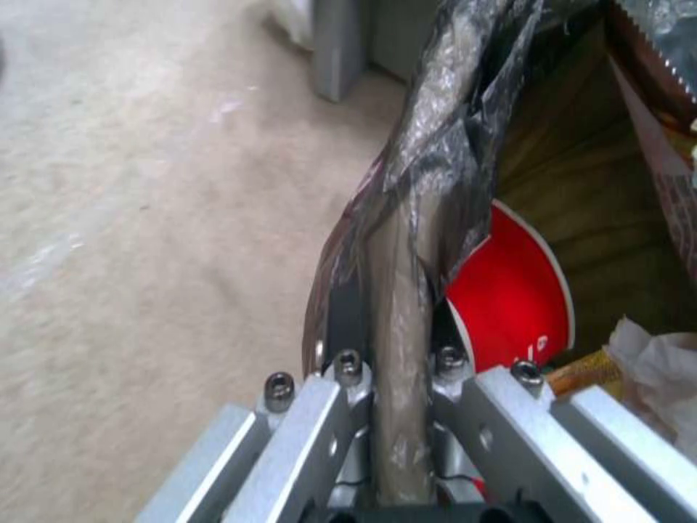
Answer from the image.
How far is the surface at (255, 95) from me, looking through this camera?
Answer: It's roughly 66.2 cm from the lens.
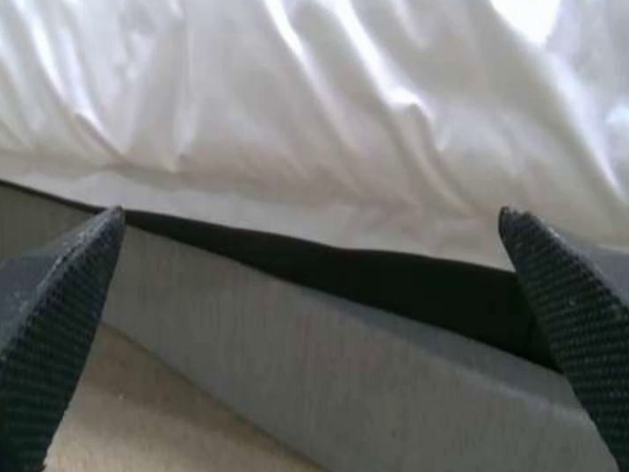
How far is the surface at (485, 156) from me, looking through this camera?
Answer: It's roughly 35.8 cm from the lens.
